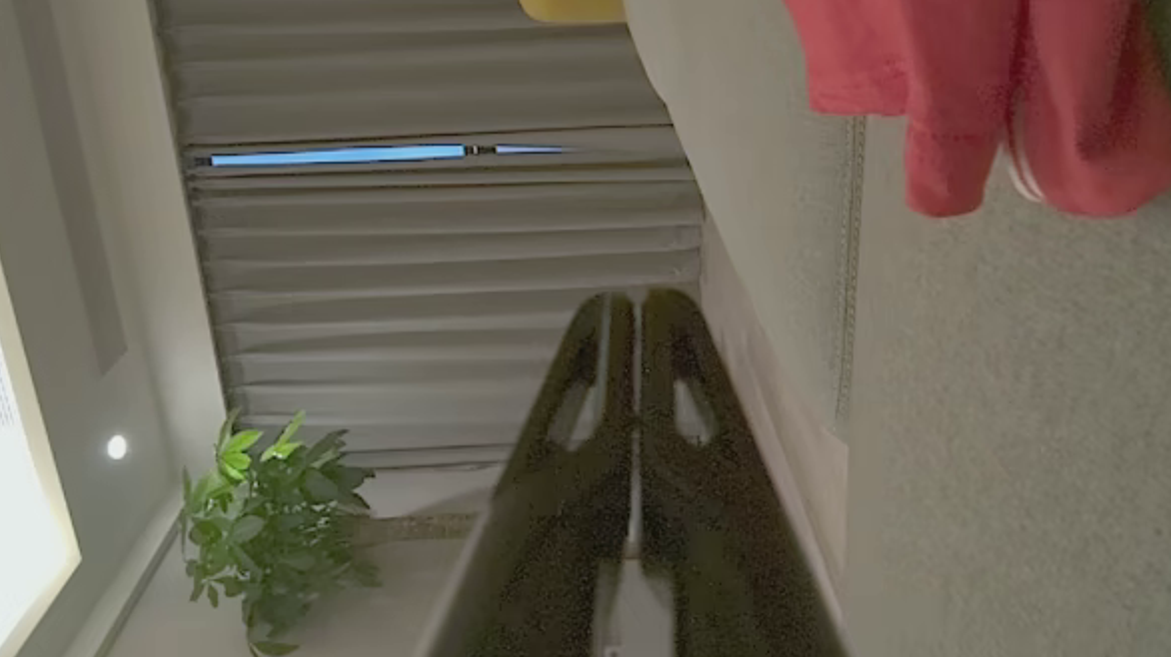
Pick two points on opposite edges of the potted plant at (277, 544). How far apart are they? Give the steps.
True size ~ 74.5 cm
Edges: (270, 437), (286, 654)
Apparent size = sqrt((286 - 270)**2 + (654 - 437)**2) = 218 px
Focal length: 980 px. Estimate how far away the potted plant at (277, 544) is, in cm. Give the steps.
Distance from the camera = focal length * true size / apparent size = 980 * 74.5 / 218 = 334.9 cm
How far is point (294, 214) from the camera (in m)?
3.890
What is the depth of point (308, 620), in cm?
347.7
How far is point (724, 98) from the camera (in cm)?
80.1
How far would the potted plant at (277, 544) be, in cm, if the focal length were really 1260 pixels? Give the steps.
Distance from the camera = focal length * true size / apparent size = 1260 * 74.5 / 218 = 430.6 cm
